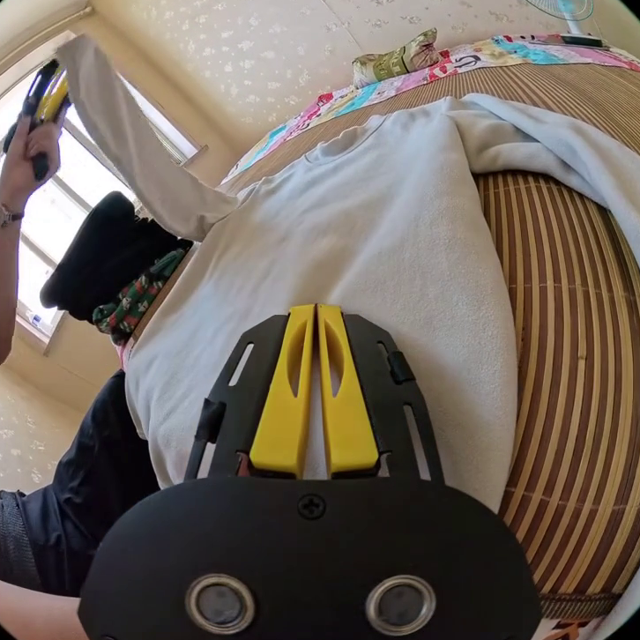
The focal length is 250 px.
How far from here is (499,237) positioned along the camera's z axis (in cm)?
13.6

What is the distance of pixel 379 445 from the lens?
2.50 inches

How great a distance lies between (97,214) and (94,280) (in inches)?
7.09

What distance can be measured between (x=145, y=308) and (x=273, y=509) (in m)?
0.720

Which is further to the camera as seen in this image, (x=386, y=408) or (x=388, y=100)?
(x=388, y=100)

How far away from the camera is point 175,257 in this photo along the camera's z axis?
64.4 centimetres

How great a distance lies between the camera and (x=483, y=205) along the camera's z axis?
157 mm

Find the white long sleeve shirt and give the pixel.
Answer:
[382,237]

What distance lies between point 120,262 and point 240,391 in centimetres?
73.0

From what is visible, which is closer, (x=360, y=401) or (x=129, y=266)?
(x=360, y=401)

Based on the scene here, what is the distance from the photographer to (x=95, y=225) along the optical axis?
458mm

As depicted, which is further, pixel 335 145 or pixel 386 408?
pixel 335 145

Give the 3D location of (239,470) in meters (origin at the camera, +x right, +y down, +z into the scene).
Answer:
(-0.021, 0.040, 0.057)

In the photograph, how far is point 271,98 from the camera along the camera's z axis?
1317 mm

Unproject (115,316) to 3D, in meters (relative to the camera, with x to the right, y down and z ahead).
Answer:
(-0.537, -0.006, 0.513)

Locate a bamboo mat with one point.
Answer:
(584, 343)

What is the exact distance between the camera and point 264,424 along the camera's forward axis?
0.068 meters

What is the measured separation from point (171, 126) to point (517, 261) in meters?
2.422

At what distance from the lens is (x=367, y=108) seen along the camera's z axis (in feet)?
1.852
